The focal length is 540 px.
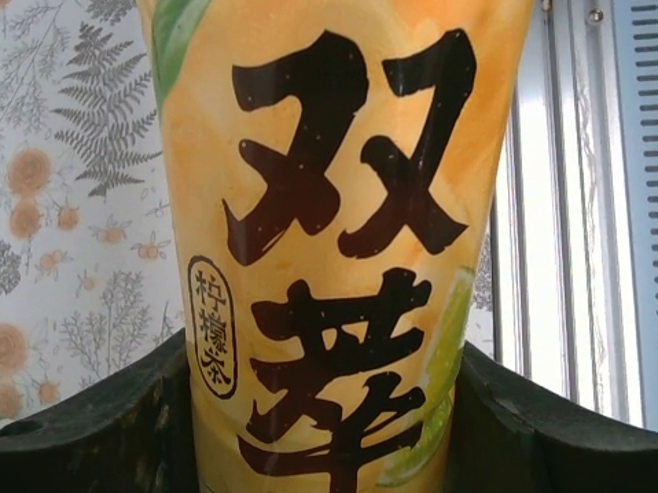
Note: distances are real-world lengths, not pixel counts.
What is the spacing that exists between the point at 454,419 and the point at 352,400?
0.114 feet

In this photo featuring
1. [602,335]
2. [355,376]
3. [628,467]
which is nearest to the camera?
[628,467]

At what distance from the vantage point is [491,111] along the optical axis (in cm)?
7.4

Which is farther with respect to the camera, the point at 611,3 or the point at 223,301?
the point at 611,3

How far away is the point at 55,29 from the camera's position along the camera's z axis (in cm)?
46.6

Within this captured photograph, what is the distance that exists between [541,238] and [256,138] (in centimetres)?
35.0

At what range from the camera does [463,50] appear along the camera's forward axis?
0.219ft

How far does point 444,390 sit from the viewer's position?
94 mm

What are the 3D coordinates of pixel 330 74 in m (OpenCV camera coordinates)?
(0.000, -0.020, 0.064)

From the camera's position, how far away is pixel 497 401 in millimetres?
90

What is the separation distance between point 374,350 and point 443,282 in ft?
0.047

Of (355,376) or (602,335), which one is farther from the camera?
(602,335)

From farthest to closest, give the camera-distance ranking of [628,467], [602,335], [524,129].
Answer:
[524,129]
[602,335]
[628,467]

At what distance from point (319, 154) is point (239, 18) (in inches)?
0.73

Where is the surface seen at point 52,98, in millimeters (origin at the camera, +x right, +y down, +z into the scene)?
(-236, -127, 455)

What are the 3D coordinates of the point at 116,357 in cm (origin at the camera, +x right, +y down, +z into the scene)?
(-16.4, 8.6, 40.7)

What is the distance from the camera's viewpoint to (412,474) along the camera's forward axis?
0.093 meters

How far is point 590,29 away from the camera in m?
0.401

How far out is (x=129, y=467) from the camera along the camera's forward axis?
0.076 metres

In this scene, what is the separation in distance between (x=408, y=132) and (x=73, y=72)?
1.542 ft

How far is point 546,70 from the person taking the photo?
400mm

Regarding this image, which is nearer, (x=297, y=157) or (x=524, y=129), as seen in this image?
(x=297, y=157)

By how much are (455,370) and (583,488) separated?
0.115ft
